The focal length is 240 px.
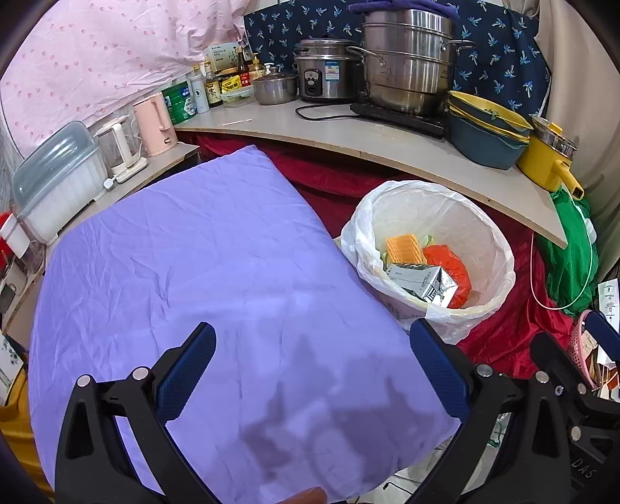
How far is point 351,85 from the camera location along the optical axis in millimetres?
700

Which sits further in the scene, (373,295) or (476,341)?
(476,341)

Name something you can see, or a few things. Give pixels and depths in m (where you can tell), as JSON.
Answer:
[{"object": "lidded box", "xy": [58, 182]}, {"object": "grey drink carton", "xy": [422, 281], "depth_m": 0.257}, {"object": "purple-covered table", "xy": [186, 271], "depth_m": 0.311}, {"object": "white-lined trash bin", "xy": [500, 248], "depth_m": 0.284}, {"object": "orange plastic bag", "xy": [452, 268]}]

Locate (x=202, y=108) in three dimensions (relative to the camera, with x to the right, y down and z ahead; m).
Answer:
(-0.499, -0.655, 0.868)

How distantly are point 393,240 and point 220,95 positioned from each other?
977mm

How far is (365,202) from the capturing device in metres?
0.324

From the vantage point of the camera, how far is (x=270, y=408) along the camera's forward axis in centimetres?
19.5

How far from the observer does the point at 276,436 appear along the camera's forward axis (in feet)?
0.574

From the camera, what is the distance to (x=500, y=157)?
15.49 inches

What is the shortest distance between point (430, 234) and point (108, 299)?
59.0 cm

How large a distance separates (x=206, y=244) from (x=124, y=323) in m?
0.180

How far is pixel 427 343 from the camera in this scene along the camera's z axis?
89 mm

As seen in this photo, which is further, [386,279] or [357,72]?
[357,72]

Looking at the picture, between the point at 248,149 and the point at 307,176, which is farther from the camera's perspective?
the point at 307,176

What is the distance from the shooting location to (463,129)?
41.3 centimetres

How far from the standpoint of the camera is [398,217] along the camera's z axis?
1.363 feet

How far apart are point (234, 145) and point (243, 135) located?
105 millimetres

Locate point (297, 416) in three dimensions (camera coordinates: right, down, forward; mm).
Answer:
(-13, 158, 190)
